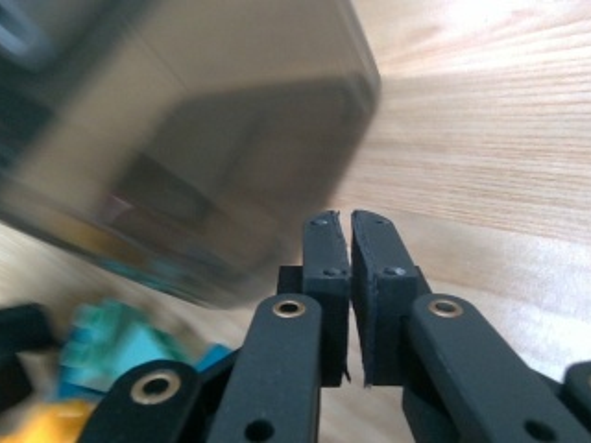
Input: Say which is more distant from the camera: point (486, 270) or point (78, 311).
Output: point (78, 311)
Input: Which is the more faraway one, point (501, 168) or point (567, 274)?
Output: point (501, 168)
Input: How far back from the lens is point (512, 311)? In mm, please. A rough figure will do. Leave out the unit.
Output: 96
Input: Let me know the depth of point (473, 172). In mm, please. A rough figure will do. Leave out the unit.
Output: 122
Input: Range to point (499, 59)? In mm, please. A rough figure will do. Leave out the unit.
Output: 140
